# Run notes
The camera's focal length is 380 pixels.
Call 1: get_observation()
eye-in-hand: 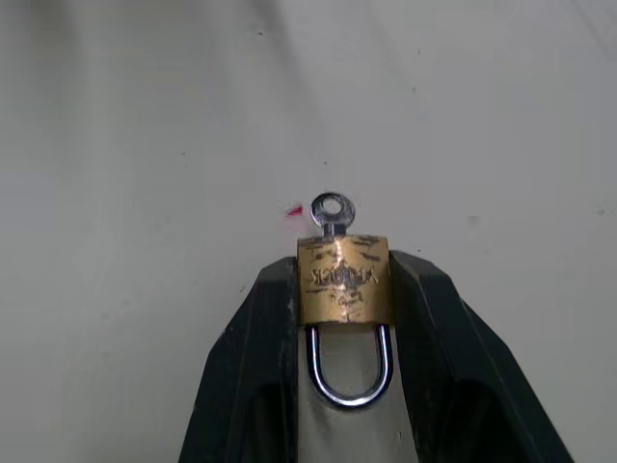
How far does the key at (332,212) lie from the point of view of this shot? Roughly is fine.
11 centimeters
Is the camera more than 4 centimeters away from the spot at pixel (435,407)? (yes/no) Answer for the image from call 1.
yes
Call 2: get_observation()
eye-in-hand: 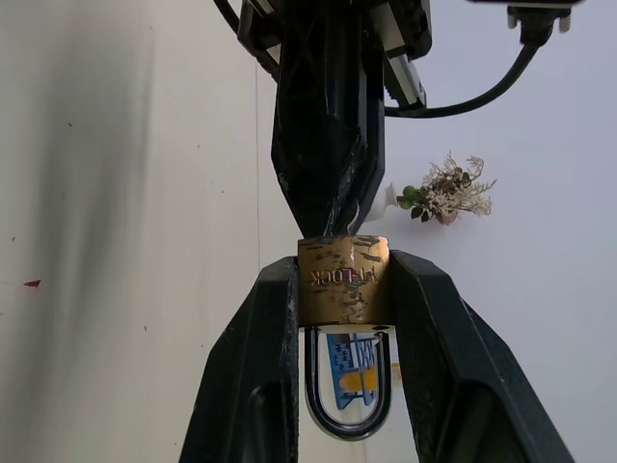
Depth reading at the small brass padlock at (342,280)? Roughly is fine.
9 centimeters
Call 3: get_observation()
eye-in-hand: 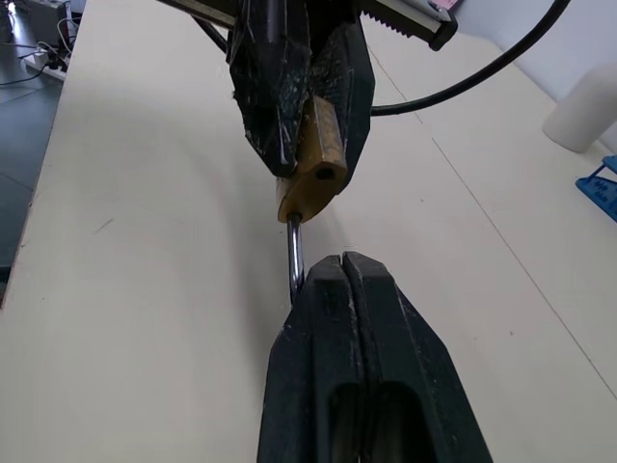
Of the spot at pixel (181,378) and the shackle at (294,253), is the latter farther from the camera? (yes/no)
no
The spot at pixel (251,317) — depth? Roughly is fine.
22 centimeters
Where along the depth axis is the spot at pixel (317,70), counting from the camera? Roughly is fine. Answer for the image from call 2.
11 centimeters
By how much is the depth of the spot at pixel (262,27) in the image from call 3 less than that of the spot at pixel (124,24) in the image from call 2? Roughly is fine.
16 centimeters
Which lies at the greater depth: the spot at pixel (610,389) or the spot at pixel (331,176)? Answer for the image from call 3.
the spot at pixel (610,389)
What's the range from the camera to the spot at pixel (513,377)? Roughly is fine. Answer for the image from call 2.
6 centimeters
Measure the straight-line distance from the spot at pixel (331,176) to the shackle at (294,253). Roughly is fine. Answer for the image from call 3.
2 centimeters
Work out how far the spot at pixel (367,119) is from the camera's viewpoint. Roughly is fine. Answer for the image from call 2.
12 centimeters
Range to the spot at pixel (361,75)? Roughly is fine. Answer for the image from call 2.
12 centimeters
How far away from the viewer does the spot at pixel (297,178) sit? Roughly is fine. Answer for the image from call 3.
9 centimeters
